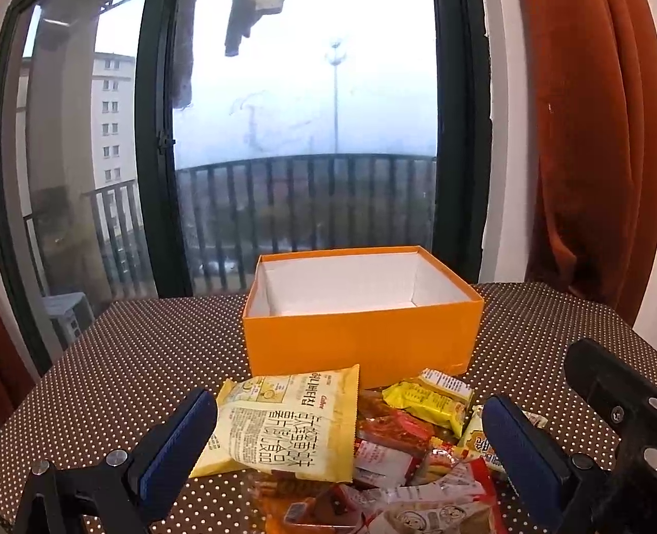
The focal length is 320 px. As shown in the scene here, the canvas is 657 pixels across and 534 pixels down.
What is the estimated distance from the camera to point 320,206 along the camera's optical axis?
83.2 cm

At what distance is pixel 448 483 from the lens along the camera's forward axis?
21.0 centimetres

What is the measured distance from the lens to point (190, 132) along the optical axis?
29.23 inches

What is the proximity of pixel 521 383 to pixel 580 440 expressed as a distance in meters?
0.128

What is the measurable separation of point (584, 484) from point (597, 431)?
1.244 ft

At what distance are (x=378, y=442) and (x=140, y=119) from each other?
2.808ft

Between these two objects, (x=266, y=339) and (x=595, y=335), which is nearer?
(x=266, y=339)

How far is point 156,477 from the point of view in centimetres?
6.0

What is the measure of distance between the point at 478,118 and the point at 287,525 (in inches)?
33.87

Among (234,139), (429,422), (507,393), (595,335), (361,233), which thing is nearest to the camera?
(429,422)

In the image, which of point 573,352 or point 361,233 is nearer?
point 573,352

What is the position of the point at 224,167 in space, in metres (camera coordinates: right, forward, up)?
(-0.276, 0.784, 0.266)

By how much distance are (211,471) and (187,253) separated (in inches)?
28.44

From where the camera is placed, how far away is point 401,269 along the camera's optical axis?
0.576m

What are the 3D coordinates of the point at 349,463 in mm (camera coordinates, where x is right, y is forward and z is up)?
(15, 226, -162)

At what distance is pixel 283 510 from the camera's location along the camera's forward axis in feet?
0.658

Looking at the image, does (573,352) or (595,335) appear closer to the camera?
(573,352)

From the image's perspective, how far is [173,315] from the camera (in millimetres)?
602

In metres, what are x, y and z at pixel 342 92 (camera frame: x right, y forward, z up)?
(0.030, 0.726, 0.450)

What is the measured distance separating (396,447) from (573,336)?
0.428m

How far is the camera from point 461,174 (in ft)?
2.531

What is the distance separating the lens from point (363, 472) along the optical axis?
0.256 m

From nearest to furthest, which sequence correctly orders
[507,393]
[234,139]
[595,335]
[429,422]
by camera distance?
[429,422], [507,393], [595,335], [234,139]
